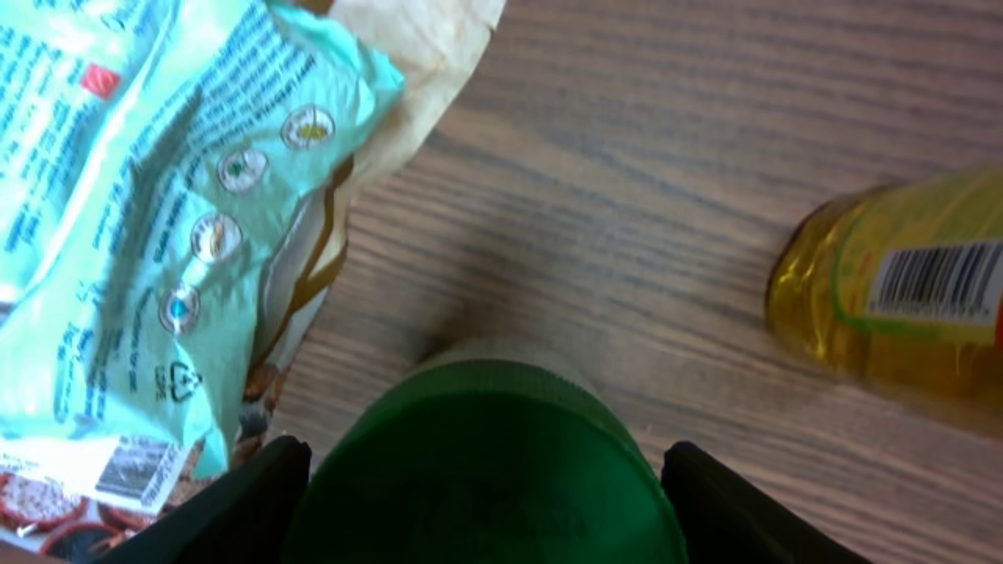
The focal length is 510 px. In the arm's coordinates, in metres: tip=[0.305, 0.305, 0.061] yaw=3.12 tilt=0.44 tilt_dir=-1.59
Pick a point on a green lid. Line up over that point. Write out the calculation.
Green lid: pixel (486, 470)
Going straight down, the gripper lands at: (496, 466)
Gap right in the picture ≈ -0.001 m
Gap up in the picture ≈ 0.007 m
Picture right, in the arm's axes = (cos(yaw), sin(yaw)) = (cos(3.12), sin(3.12)) = (-1.000, 0.022)
Picture up, in the arm's axes = (-sin(yaw), cos(yaw)) = (-0.022, -1.000)
Move = gap right × picture right + gap up × picture up = -0.001 × (-1.000, 0.022) + 0.007 × (-0.022, -1.000) = (0.001, -0.007) m
New position = tip + move = (0.305, 0.305) + (0.001, -0.007) = (0.306, 0.298) m
Length of the move = √(0.001² + (-0.007)²) = 0.007 m
Lined up before moving (within 0.02 m)? 0.007 < 0.02, so yes
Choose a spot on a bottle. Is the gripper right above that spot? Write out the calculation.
Bottle: pixel (886, 281)
Going straight down, the gripper lands at: (496, 466)
Gap right in the picture ≈ 0.088 m
Gap up in the picture ≈ 0.036 m
Picture right, in the arm's axes = (cos(yaw), sin(yaw)) = (cos(3.12), sin(3.12)) = (-1.000, 0.022)
Picture up, in the arm's axes = (-sin(yaw), cos(yaw)) = (-0.022, -1.000)
Move = gap right × picture right + gap up × picture up = 0.088 × (-1.000, 0.022) + 0.036 × (-0.022, -1.000) = (-0.089, -0.034) m
New position = tip + move = (0.305, 0.305) + (-0.089, -0.034) = (0.216, 0.271) m
Length of the move = √((-0.089)² + (-0.034)²) = 0.095 m
Lined up (within 0.02 m)? 0.095 ≥ 0.02, so no
